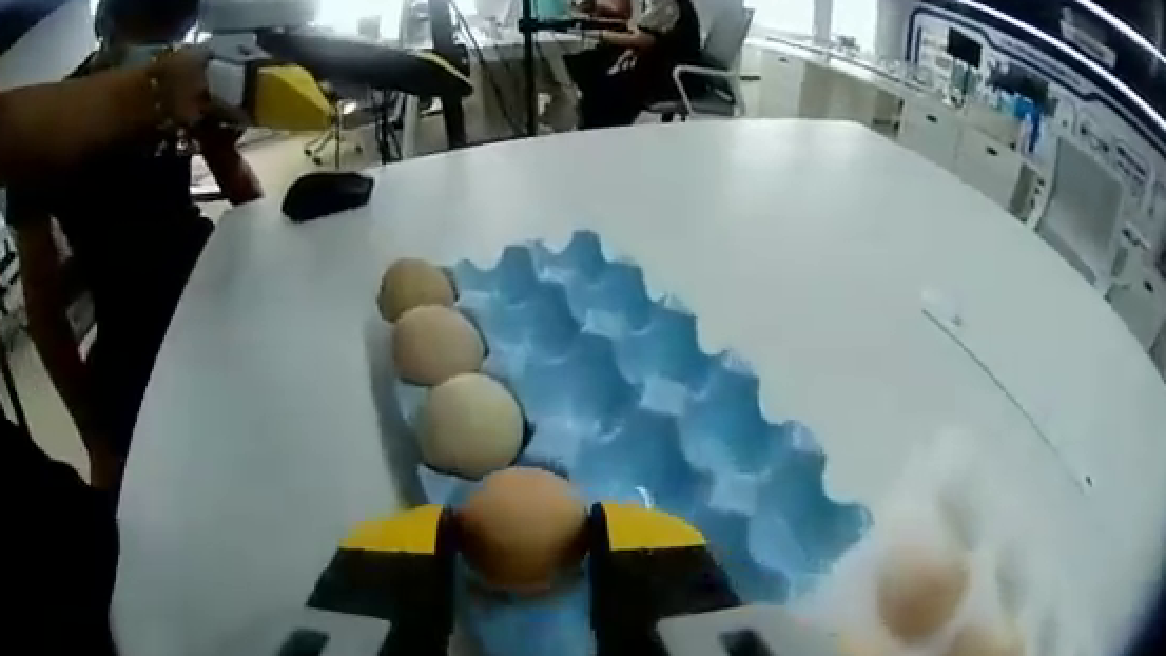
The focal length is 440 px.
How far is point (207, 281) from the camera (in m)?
0.33
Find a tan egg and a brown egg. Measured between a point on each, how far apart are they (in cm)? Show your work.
Tan egg: pixel (471, 422), depth ≈ 14.8 cm
Brown egg: pixel (523, 522), depth ≈ 9.8 cm
Difference in the image plane ≈ 2.1 cm
Depth difference = 14.8 - 9.8 = 5.0 cm
Straight-line distance = √(difference in the image plane² + depth difference²) = √(2.1² + 5.0²) = 5.4 cm
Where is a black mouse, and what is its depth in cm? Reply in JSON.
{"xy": [317, 195], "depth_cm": 40.0}
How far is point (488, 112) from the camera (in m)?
2.29
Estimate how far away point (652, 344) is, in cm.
21.1
